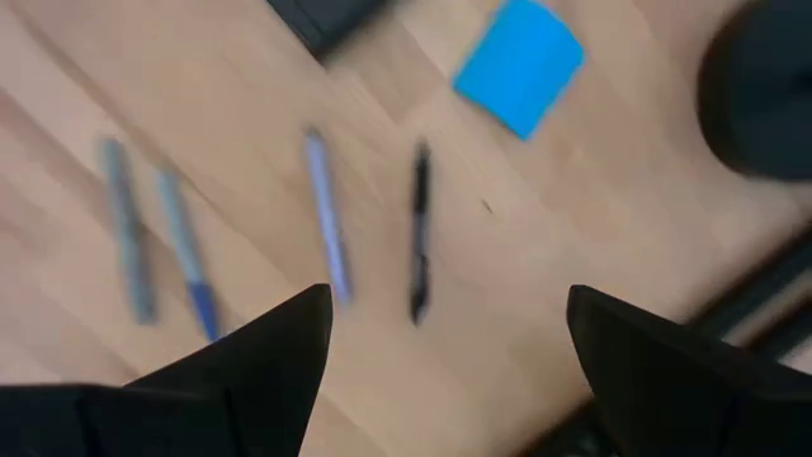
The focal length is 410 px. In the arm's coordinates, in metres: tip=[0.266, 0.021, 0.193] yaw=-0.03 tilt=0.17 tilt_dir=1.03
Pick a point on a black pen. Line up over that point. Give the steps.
Black pen: pixel (421, 165)
Going straight down, the gripper lands at: (400, 197)
Offset right in the image ≈ 0.015 m
Offset up in the image ≈ 0.023 m
Image right, in the arm's axes = (cos(yaw), sin(yaw)) = (cos(-0.03), sin(-0.03)) = (1.000, -0.030)
Image up, in the arm's axes = (-sin(yaw), cos(yaw)) = (0.030, 1.000)
Move = offset right × image right + offset up × image up = 0.015 × (1.000, -0.030) + 0.023 × (0.030, 1.000) = (0.016, 0.023) m
Target = tip + move = (0.266, 0.021) + (0.016, 0.023) = (0.282, 0.044) m
Length of the move = √(0.016² + 0.023²) = 0.028 m
Already lined up (within 0.02 m)? 0.028 ≥ 0.02, so no
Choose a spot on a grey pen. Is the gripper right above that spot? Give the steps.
Grey pen: pixel (114, 160)
Going straight down, the gripper lands at: (400, 197)
Offset right in the image ≈ -0.201 m
Offset up in the image ≈ 0.029 m
Image right, in the arm's axes = (cos(yaw), sin(yaw)) = (cos(-0.03), sin(-0.03)) = (1.000, -0.030)
Image up, in the arm's axes = (-sin(yaw), cos(yaw)) = (0.030, 1.000)
Move = offset right × image right + offset up × image up = -0.201 × (1.000, -0.030) + 0.029 × (0.030, 1.000) = (-0.200, 0.035) m
Target = tip + move = (0.266, 0.021) + (-0.200, 0.035) = (0.066, 0.056) m
Length of the move = √((-0.200)² + 0.035²) = 0.203 m
Lined up (within 0.02 m)? 0.203 ≥ 0.02, so no
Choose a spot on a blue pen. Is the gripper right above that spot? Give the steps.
Blue pen: pixel (201, 292)
Going straight down, the gripper lands at: (400, 197)
Offset right in the image ≈ -0.150 m
Offset up in the image ≈ -0.069 m
Image right, in the arm's axes = (cos(yaw), sin(yaw)) = (cos(-0.03), sin(-0.03)) = (1.000, -0.030)
Image up, in the arm's axes = (-sin(yaw), cos(yaw)) = (0.030, 1.000)
Move = offset right × image right + offset up × image up = -0.150 × (1.000, -0.030) + (-0.069) × (0.030, 1.000) = (-0.152, -0.065) m
Target = tip + move = (0.266, 0.021) + (-0.152, -0.065) = (0.114, -0.044) m
Length of the move = √((-0.152)² + (-0.065)²) = 0.165 m
Lined up (within 0.02 m)? 0.165 ≥ 0.02, so no
